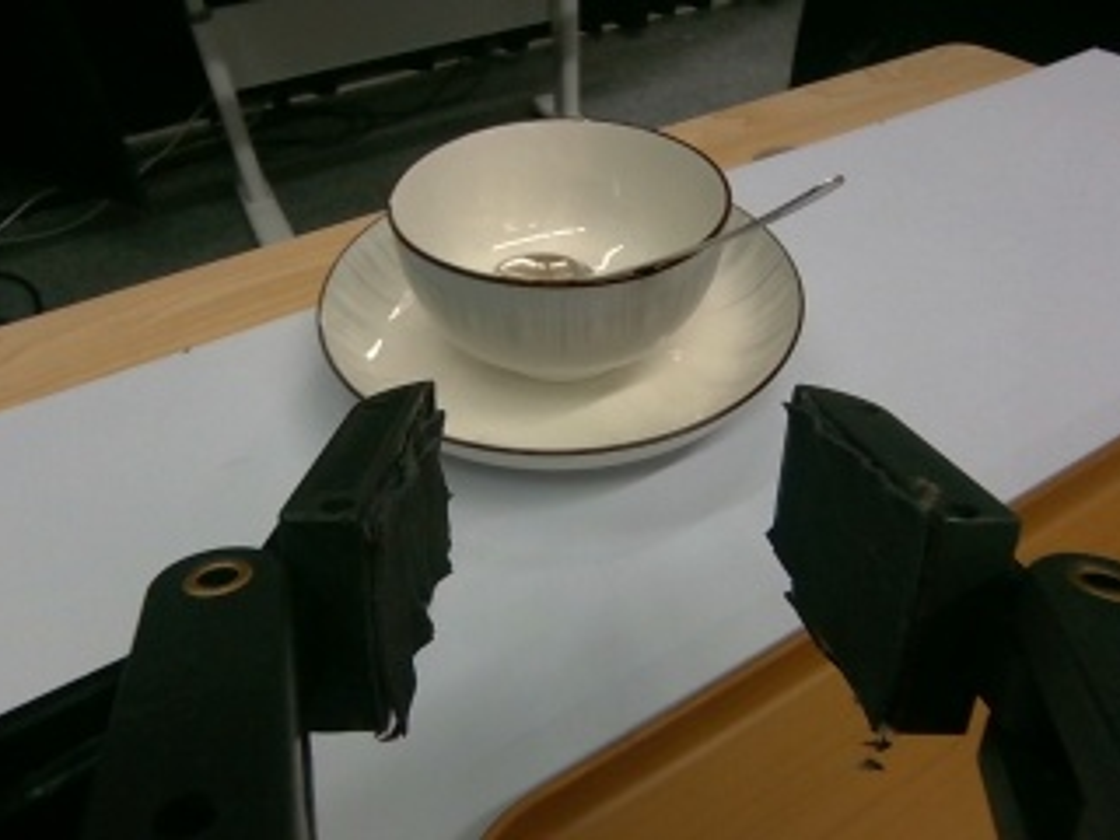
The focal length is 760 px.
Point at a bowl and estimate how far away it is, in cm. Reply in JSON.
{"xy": [589, 190], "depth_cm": 30.3}
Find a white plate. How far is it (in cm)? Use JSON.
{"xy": [523, 425], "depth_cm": 27.5}
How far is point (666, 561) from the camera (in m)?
0.238
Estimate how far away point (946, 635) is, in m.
0.075
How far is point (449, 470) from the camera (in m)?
0.268
